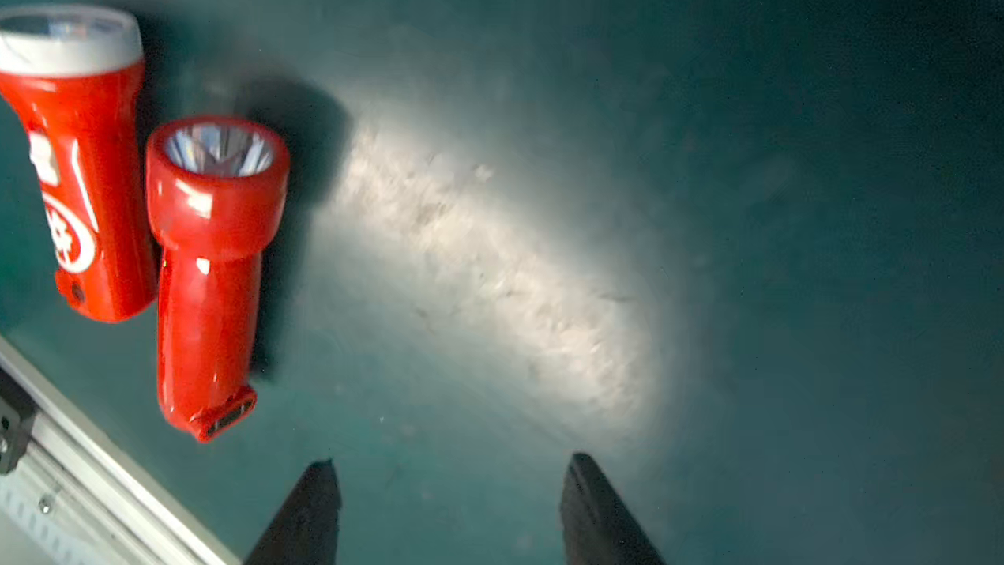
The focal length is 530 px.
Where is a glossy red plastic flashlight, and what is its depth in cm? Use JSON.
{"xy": [216, 160], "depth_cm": 17.7}
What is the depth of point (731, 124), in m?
0.150
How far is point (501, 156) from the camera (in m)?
0.176
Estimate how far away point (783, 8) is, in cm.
13.9
